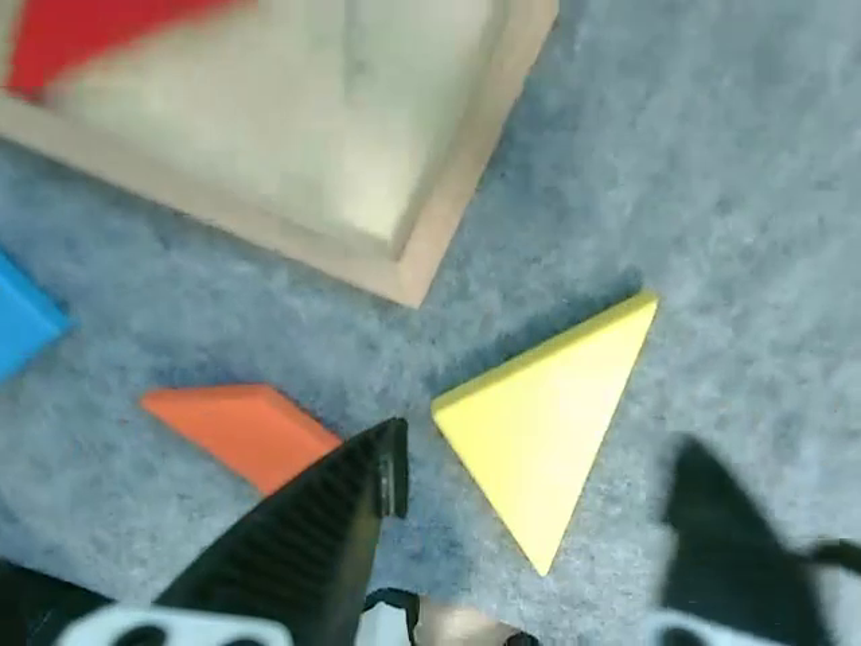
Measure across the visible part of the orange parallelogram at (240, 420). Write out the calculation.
Physical span ≈ 2.6 cm
Opposite edges: (215, 457), (266, 384)
Span in pixels = √((266 - 215)² + (457 - 384)²) = 89 px
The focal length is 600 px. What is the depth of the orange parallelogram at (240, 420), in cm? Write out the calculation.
Depth = focal length · physical span / span in pixels = 600 · 2.6 / 89 = 17.5 cm
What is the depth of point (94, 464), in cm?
18.7
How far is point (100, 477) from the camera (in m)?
0.188
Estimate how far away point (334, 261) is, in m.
0.155
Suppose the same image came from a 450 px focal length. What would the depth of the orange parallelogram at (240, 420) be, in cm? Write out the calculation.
Depth = focal length · physical span / span in pixels = 450 · 2.6 / 89 = 13.1 cm
